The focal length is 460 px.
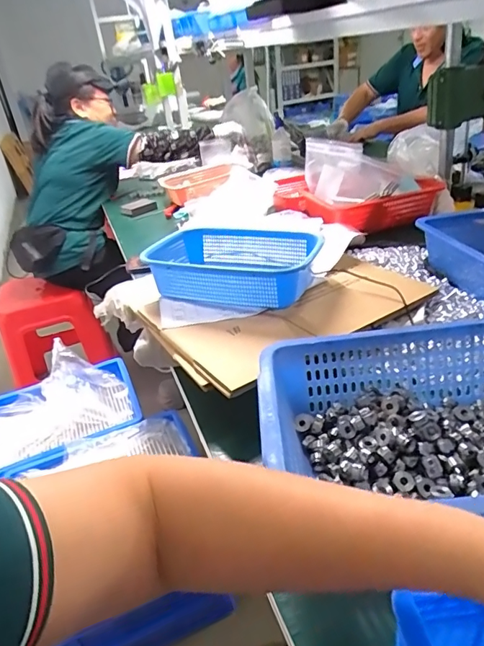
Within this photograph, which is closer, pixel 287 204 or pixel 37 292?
pixel 287 204

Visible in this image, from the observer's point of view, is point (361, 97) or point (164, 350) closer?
point (164, 350)

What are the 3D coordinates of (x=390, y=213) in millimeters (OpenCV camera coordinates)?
(342, -253, 1052)

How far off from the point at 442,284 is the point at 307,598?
596mm

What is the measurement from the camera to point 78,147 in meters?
1.482

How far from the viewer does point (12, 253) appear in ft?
5.243

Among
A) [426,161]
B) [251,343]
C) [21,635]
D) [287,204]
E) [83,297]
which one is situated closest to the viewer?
[21,635]

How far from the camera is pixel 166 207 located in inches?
57.19

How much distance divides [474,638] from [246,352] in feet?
1.389

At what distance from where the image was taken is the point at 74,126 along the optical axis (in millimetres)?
1558

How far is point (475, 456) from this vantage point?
0.478 meters

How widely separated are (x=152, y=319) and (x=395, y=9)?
1.883 ft

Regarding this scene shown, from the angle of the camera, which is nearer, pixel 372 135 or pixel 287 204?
pixel 287 204

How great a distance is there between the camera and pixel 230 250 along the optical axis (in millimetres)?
870

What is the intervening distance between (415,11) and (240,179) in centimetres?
68.9

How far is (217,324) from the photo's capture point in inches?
27.20

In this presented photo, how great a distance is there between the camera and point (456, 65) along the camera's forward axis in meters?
0.962

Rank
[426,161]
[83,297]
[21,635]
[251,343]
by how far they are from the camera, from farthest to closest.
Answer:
[83,297]
[426,161]
[251,343]
[21,635]

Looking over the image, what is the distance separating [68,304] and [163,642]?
1.123 metres

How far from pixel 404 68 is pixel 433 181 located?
1.003 metres

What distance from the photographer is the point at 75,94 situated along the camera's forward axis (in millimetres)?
1399

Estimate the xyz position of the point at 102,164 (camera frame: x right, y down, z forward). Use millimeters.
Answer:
(-453, -514, 1485)

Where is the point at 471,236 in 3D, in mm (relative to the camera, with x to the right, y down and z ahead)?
(452, -171, 900)
